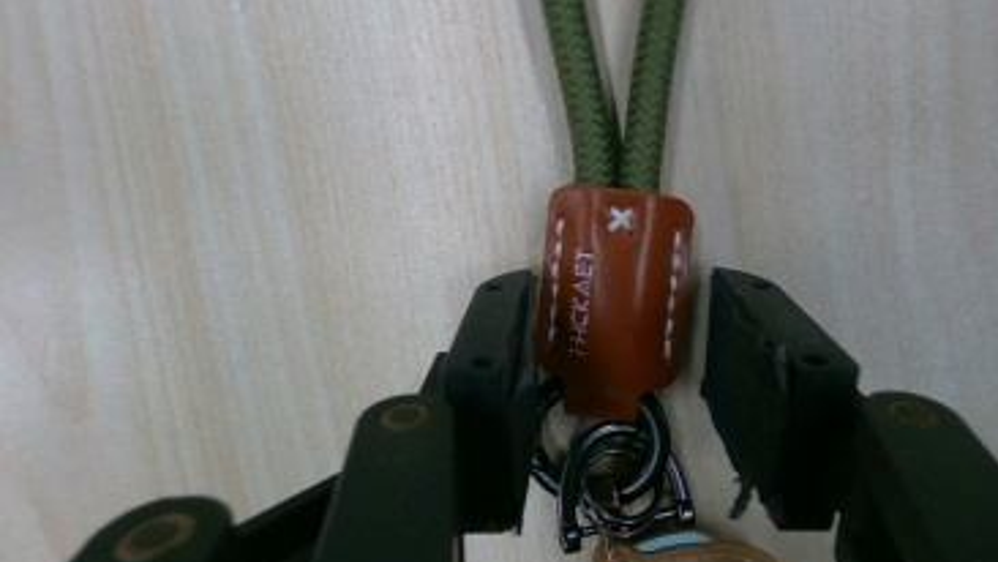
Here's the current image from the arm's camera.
length the brown leather charm at (614, 265) please
=> 3 cm
What does the brown leather charm at (614, 265) measure across?
=> 2 cm
What's the depth of the brown leather charm at (614, 265) in this frame?
=> 8 cm
